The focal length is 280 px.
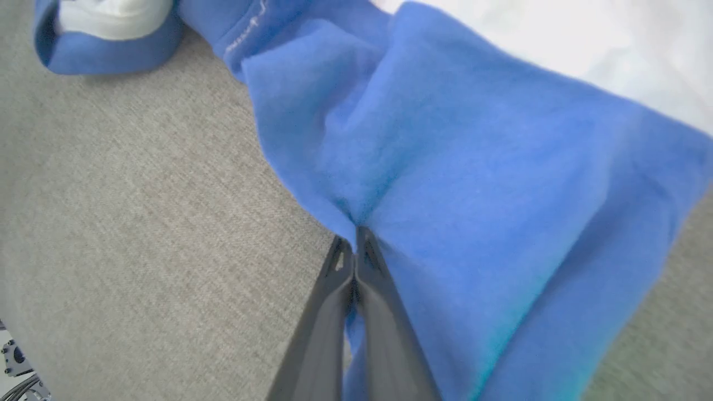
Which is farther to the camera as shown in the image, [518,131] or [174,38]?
[174,38]

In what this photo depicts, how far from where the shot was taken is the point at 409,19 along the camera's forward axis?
0.101 metres

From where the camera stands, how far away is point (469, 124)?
0.106m

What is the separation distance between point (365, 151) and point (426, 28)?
50mm

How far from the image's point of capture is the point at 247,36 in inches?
4.30

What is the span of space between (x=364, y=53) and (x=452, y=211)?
7.1 cm

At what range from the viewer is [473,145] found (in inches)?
4.13

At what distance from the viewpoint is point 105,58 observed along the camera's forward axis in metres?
0.115

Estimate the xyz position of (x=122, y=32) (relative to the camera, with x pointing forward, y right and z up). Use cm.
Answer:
(10.8, -9.5, 6.9)

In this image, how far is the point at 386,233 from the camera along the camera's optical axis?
0.102m

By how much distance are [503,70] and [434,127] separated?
0.113 feet

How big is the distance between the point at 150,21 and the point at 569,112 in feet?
0.548

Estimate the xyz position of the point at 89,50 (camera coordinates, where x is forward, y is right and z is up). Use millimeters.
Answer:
(111, -113, 64)

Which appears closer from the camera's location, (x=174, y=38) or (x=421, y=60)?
(x=421, y=60)

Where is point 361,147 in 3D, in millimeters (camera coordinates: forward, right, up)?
(104, 3, 20)

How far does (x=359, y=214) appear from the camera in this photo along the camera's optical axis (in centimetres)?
10.5

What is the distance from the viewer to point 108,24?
4.16 inches

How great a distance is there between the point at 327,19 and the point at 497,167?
9.3cm

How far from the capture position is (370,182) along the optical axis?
0.343ft

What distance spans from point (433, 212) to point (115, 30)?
0.483ft
